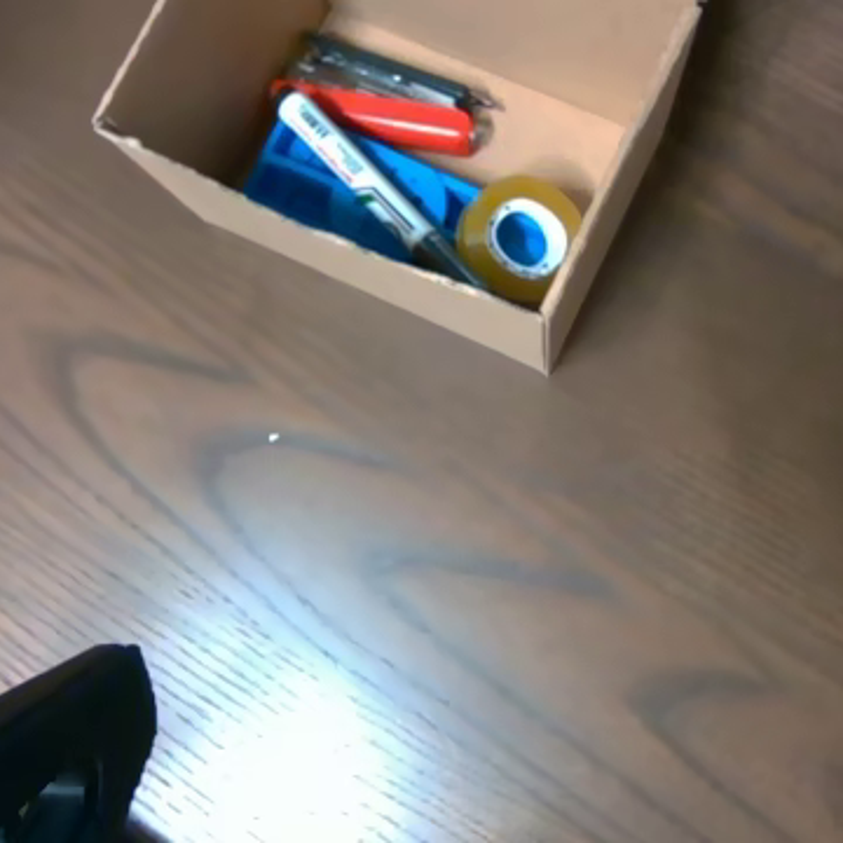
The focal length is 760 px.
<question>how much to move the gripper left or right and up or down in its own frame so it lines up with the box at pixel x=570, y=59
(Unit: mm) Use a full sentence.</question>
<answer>In the gripper's frame, pointing the fingers straight at the box at pixel x=570, y=59 calls for a shift of 30mm right and 77mm up.</answer>
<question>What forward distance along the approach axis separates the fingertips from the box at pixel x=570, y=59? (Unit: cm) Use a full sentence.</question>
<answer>The box at pixel x=570, y=59 lies ahead of the gripper tips, along the gripper axis, by 31cm.</answer>
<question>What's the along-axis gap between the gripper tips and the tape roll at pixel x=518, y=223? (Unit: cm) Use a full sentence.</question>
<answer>The tape roll at pixel x=518, y=223 lies ahead of the gripper tips, along the gripper axis, by 27cm.</answer>
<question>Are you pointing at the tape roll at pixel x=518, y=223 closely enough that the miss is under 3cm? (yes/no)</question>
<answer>yes</answer>
